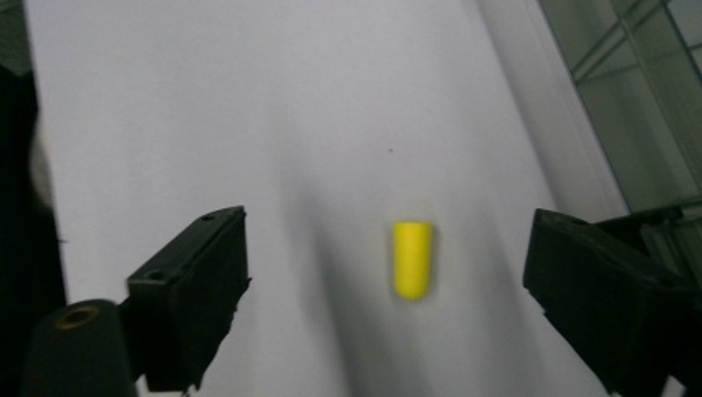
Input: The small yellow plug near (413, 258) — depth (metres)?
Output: about 0.110 m
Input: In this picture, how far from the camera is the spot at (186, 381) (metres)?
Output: about 0.062 m
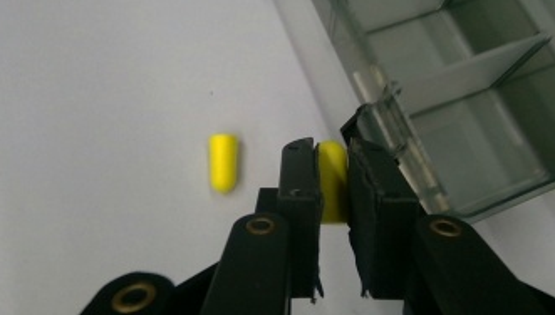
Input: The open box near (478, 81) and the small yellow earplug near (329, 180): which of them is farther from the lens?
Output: the open box
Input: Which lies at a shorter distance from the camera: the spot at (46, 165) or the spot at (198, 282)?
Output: the spot at (198, 282)
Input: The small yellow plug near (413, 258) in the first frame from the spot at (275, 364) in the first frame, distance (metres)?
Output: about 0.059 m
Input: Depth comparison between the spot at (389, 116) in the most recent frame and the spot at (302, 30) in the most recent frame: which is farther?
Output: the spot at (302, 30) in the most recent frame
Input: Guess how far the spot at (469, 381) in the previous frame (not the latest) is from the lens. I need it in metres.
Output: about 0.111 m
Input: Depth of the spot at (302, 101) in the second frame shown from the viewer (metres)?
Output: about 0.172 m
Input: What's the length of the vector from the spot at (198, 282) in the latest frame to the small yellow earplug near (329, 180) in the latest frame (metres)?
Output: about 0.039 m
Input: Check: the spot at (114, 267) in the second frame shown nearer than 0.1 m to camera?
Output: no
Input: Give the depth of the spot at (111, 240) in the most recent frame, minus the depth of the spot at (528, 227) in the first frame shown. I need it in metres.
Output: 0.045 m
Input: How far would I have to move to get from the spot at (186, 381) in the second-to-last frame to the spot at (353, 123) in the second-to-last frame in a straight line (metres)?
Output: about 0.094 m
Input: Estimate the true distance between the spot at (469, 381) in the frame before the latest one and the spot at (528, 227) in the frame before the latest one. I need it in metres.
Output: about 0.052 m
